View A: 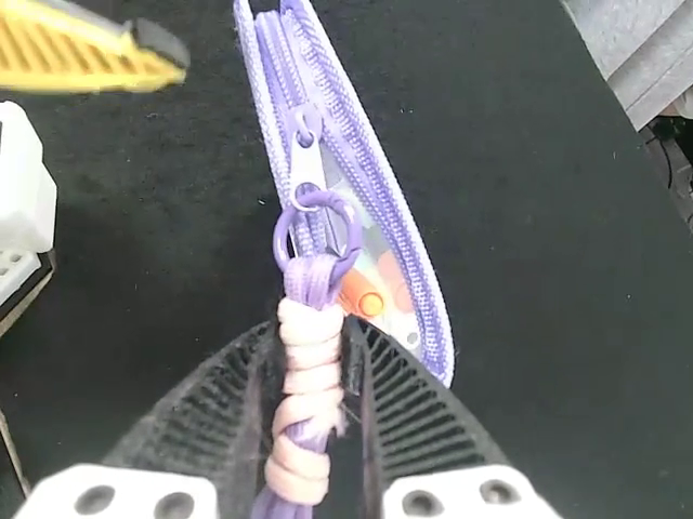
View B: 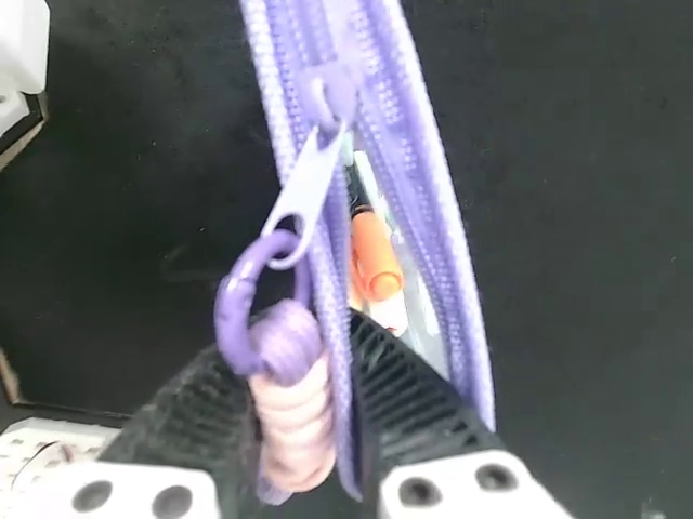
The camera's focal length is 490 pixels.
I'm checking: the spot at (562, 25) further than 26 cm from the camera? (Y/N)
Y.
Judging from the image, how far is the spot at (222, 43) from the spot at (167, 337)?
16.2 cm.
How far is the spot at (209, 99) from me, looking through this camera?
26.8 cm.
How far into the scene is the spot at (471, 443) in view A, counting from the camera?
8.8 cm.
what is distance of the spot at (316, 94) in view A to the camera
15.6 cm.
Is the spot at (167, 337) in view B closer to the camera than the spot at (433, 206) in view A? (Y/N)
Y.
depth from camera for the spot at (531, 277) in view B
33.7 cm.
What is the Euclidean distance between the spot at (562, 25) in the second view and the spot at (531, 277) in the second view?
17.7 cm.
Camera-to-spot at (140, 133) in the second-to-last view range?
30.7 cm.
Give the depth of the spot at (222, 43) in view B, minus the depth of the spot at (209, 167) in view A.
-4.5 cm.
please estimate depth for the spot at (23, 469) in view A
25.6 cm.
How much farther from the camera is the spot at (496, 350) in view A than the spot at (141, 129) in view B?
9.3 cm.
